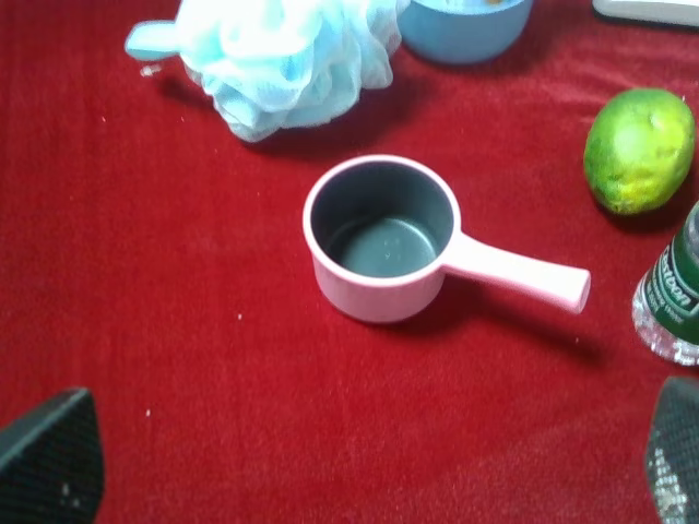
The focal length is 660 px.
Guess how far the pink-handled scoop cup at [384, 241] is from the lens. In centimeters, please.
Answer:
42.1 centimeters.
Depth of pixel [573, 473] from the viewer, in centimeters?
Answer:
35.0 centimeters.
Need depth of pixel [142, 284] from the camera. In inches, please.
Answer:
16.1 inches.
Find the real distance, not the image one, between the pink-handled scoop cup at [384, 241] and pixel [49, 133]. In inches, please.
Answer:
9.9 inches.
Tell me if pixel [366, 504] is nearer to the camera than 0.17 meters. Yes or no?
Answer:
No.
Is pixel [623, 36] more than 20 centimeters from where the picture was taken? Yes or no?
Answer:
Yes.
